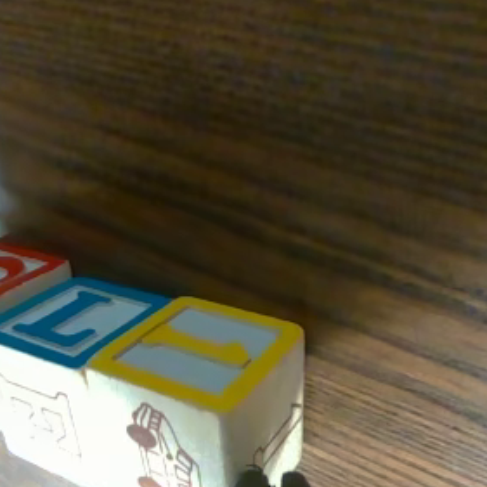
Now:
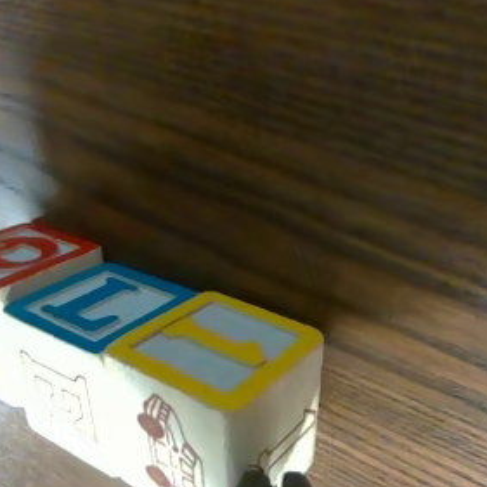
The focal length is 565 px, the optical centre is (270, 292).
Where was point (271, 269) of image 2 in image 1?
[219, 270]
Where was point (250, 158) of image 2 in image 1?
[191, 159]
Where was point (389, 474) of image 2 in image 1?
[348, 469]
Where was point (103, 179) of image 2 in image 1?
[48, 186]
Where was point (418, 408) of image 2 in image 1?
[371, 402]
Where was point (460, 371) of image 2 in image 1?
[409, 364]
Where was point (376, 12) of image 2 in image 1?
[304, 8]
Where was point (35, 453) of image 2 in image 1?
[1, 466]
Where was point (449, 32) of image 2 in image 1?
[376, 25]
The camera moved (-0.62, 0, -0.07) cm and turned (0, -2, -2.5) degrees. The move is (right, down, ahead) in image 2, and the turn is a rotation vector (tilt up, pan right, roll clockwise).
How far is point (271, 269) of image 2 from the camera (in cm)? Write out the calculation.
In image 1: (219, 270)
Lens distortion: small
Without the rotation = (219, 270) rotated by (0, 2, 2.5) degrees = (240, 268)
Shift in x = 240 - 271 = -31 px
Pixels from centre = 240 - 270 = -30 px
Depth = (focal length · move right - pixels from centre · move ahead) / shift = (565 · (-0.62) - (-30) · (-0.07)) / (-31) = (-350.3 - 2.1) / (-31) = -352.4 / (-31) = 11.4 cm
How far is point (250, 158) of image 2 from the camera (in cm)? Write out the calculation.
In image 1: (191, 159)
Lens distortion: small
Without the rotation = (191, 159) rotated by (0, 2, 2.5) degrees = (217, 157)
Shift in x = 217 - 250 = -33 px
Pixels from centre = 217 - 270 = -53 px
Depth = (focal length · move right - pixels from centre · move ahead) / shift = (565 · (-0.62) - (-53) · (-0.07)) / (-33) = (-350.3 - 3.71) / (-33) = -354.01 / (-33) = 10.7 cm
